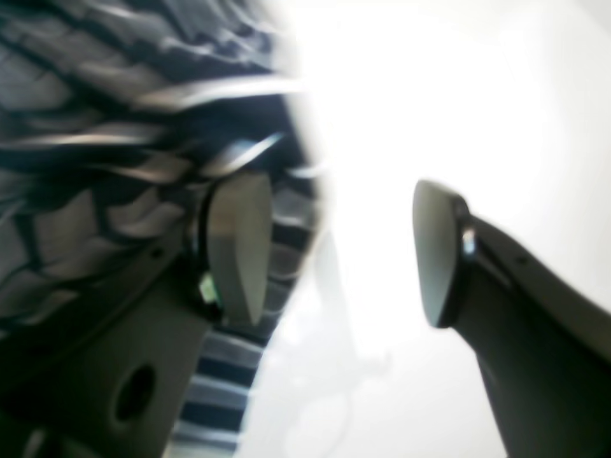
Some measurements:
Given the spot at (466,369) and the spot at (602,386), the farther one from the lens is the spot at (466,369).
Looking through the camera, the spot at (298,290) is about twenty-one centimetres away.
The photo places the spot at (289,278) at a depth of twenty-one centimetres.
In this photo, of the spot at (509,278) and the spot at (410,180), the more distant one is the spot at (410,180).
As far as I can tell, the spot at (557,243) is twenty-eight centimetres from the camera.
